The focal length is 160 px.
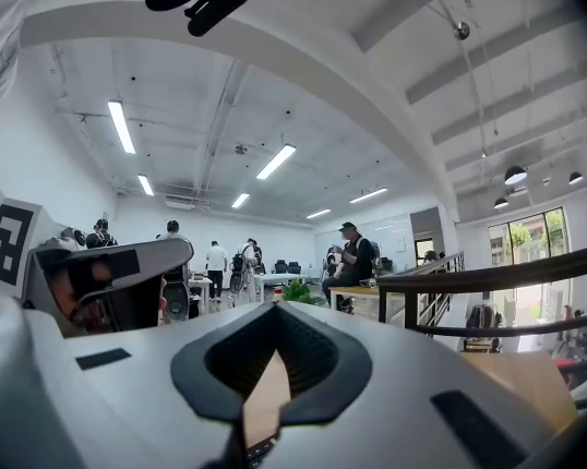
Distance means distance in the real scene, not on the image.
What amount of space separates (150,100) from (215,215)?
13.986ft

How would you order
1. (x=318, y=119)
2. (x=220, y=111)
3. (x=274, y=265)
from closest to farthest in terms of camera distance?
(x=220, y=111) < (x=318, y=119) < (x=274, y=265)

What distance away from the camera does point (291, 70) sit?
2.319ft

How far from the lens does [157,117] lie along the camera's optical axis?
6.303 feet

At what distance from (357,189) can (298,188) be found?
218.9cm

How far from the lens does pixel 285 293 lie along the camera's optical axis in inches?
30.83

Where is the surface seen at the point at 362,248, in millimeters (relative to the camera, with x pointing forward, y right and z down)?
(2112, 907, 184)

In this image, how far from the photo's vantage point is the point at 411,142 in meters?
1.414

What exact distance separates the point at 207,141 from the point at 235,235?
3619 mm

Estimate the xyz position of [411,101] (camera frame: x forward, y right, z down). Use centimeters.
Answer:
(215.8, 223.5, -233.8)

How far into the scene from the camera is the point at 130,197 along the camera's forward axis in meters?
3.953

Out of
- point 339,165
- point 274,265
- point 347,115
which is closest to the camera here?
point 347,115

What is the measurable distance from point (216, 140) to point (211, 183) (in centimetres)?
240.0

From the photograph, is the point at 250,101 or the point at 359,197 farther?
the point at 359,197

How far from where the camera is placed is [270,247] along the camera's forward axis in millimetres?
6356

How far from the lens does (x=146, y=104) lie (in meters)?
1.591

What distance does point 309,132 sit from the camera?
10.196 feet

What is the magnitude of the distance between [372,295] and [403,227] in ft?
13.858

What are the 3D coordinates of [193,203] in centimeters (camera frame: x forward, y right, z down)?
(493.7, -337.9, -103.2)

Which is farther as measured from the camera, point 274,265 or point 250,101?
point 274,265

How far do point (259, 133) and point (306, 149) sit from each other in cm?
121.0

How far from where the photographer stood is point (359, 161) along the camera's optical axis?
416.8 centimetres
